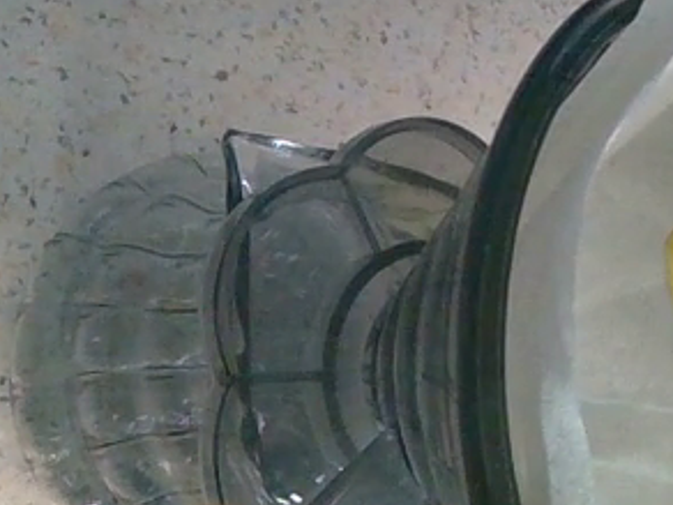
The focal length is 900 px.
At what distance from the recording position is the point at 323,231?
0.17m

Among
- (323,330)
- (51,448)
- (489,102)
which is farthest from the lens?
(489,102)

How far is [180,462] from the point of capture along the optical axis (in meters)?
0.22

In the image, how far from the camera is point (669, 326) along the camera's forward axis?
0.12 metres

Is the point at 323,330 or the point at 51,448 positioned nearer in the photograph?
the point at 323,330

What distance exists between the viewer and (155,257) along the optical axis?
24.4 centimetres

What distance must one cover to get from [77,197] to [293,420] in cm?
10.9

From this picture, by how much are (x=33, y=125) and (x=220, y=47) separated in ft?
0.20

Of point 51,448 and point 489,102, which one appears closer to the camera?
point 51,448

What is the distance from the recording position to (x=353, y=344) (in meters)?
0.16

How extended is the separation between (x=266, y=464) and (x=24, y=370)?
0.09 m

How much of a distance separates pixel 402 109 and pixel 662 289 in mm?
189

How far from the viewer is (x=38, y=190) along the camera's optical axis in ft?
0.77

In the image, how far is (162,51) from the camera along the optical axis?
255 mm

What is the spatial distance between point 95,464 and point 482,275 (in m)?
0.17

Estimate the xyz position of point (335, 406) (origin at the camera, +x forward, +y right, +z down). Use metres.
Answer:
(0.158, 0.000, 0.027)

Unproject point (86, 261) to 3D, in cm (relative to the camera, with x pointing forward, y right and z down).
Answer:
(23.7, -6.4, 0.2)

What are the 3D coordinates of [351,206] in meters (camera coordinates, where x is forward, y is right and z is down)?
(0.168, 0.003, -0.009)

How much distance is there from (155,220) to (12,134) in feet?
0.14

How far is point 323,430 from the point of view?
0.517ft

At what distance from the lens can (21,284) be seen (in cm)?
23.0

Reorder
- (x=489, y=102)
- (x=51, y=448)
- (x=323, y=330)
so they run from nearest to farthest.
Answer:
(x=323, y=330)
(x=51, y=448)
(x=489, y=102)
